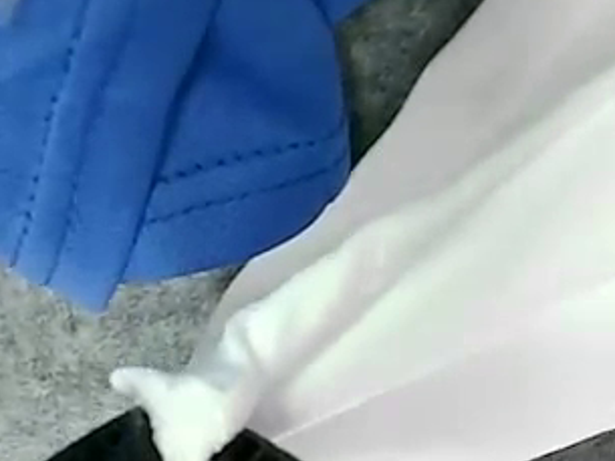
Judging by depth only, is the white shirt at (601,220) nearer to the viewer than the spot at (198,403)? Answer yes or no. No.
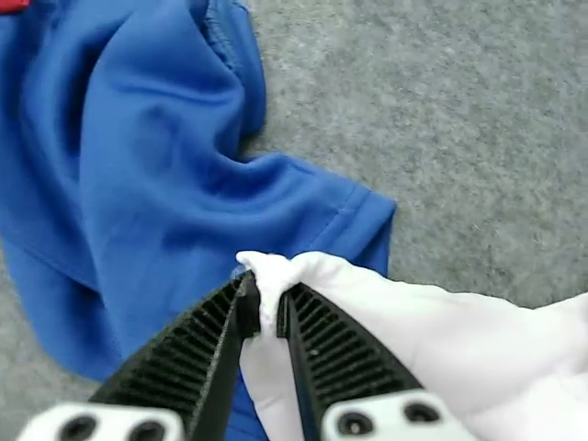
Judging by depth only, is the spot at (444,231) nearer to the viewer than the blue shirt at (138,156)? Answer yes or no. No.
